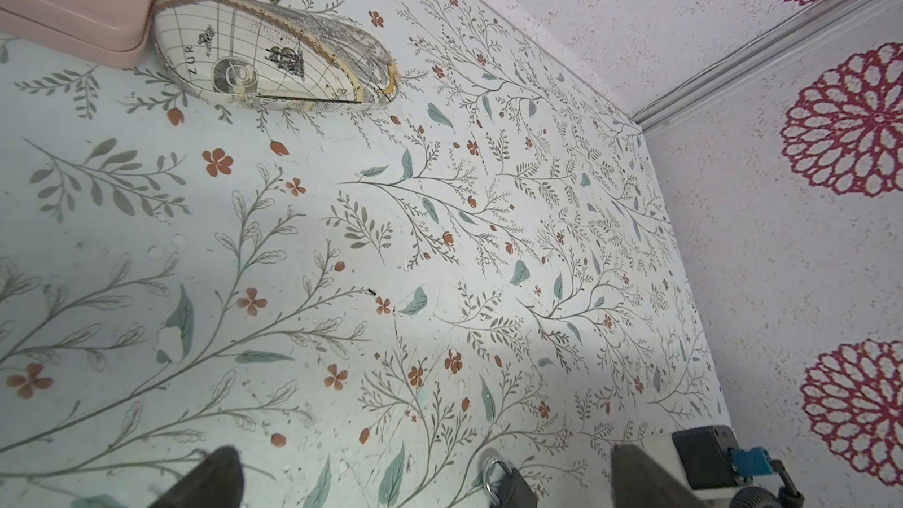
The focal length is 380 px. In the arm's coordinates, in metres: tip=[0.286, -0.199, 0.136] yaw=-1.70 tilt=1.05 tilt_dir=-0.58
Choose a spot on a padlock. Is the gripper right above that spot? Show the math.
Padlock: pixel (512, 503)
Going straight down, the gripper lands at: (266, 454)
Error right in the picture ≈ 0.162 m
Error up in the picture ≈ -0.031 m
Picture right, in the arm's axes = (cos(yaw), sin(yaw)) = (cos(-1.70), sin(-1.70)) = (-0.129, -0.992)
Picture up, in the arm's axes = (-sin(yaw), cos(yaw)) = (0.992, -0.129)
Move = error right × picture right + error up × picture up = 0.162 × (-0.129, -0.992) + (-0.031) × (0.992, -0.129) = (-0.052, -0.157) m
Goal = tip + move = (0.286, -0.199) + (-0.052, -0.157) = (0.234, -0.356) m
Distance to move = √((-0.052)² + (-0.157)²) = 0.165 m
Lined up (within 0.02 m)? 0.165 ≥ 0.02, so no
